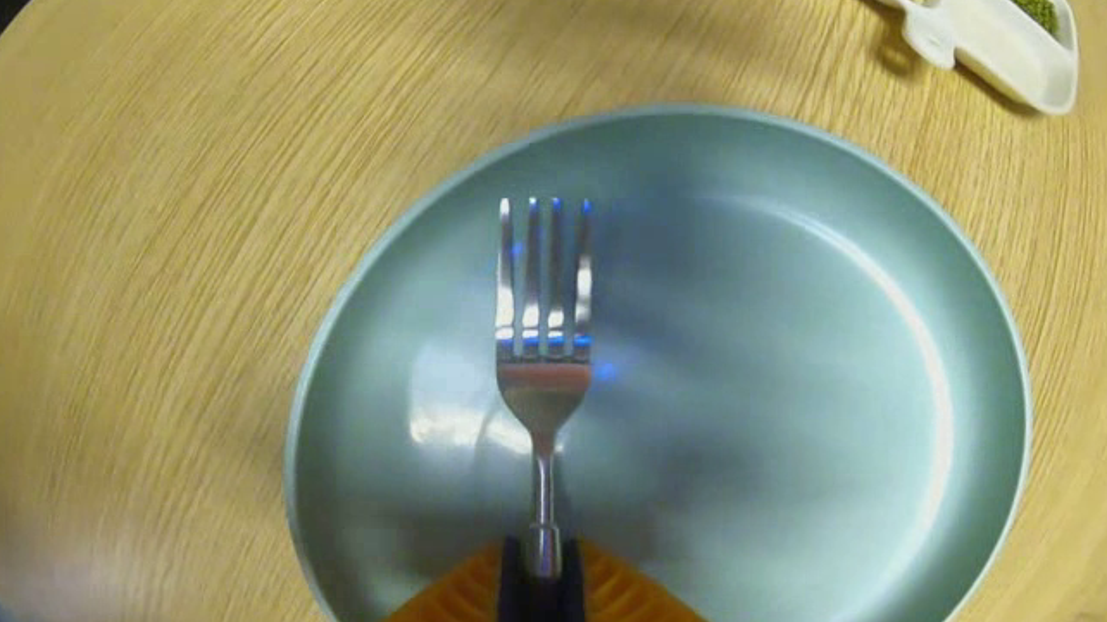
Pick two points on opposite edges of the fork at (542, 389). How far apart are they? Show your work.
Physical size ≈ 2.2 cm
Edges: (499, 389), (587, 389)
Apparent size = 587 - 499 = 88 px
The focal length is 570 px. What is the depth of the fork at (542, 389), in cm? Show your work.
Distance from the camera = focal length · physical size / apparent size = 570 · 2.2 / 88 = 14.2 cm
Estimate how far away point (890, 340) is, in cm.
14.9
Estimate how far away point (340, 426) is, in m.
0.136
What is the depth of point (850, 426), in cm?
15.0
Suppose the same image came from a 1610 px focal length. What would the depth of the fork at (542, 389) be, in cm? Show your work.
Distance from the camera = focal length · physical size / apparent size = 1610 · 2.2 / 88 = 40.3 cm
